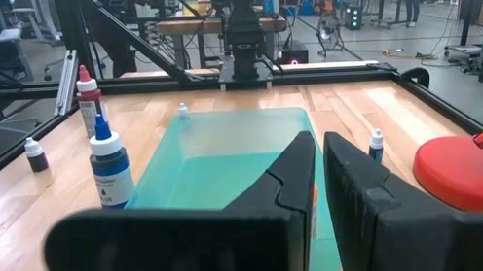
If someone said the camera shows the red-capped bottle seen at (89, 92) on the gripper's right, would you disagree or agree?
Disagree.
Sorting the tall blue bottle seen at (108, 156) and the red-capped bottle seen at (89, 92) by pixel row counted from the top, largest first, which ends up first in the list: the red-capped bottle seen at (89, 92) or the tall blue bottle seen at (108, 156)?
The tall blue bottle.
If a hook dragged the tall blue bottle seen at (108, 156) horizontally until it reached the nearer side edge of the picture, would it move left or right?
Left.
If the robot shifts sideways to the camera's right, does it go away from or toward the red-capped bottle seen at (89, 92)?
Away from.
Cropping away the half of the image without the tall blue bottle seen at (108, 156), which half would be kept, right or left?
Left.
